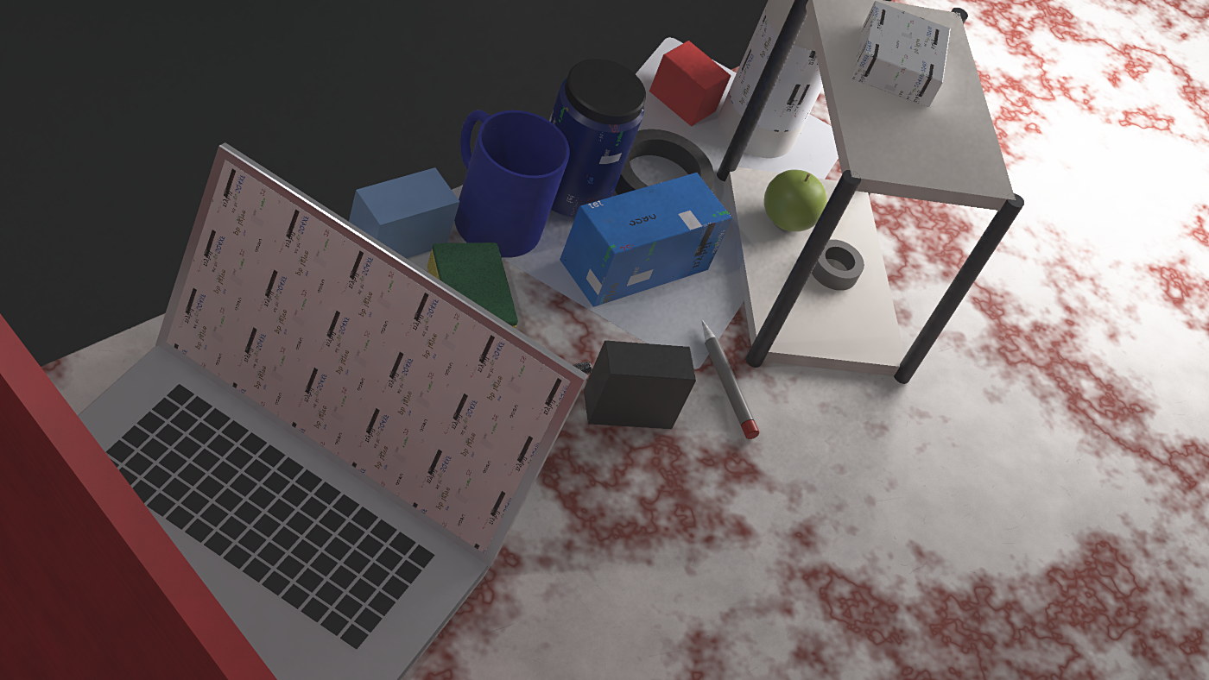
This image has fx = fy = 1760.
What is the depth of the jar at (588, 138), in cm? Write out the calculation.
Actual size ≈ 15.9 cm
Edges: (563, 215), (614, 62)
Size in the image = √((614 - 563)² + (215 - 62)²) = 161 px
Distance from the camera = focal length · actual size / size in the image = 1760 · 15.9 / 161 = 173.8 cm
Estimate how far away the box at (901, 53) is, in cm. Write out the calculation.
Actual size ≈ 8.1 cm
Edges: (860, 38), (944, 69)
Size in the image = √((944 - 860)² + (69 - 38)²) = 90 px
Distance from the camera = focal length · actual size / size in the image = 1760 · 8.1 / 90 = 158.4 cm
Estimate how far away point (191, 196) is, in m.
2.670
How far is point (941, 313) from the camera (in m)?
1.643
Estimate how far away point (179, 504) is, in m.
1.411
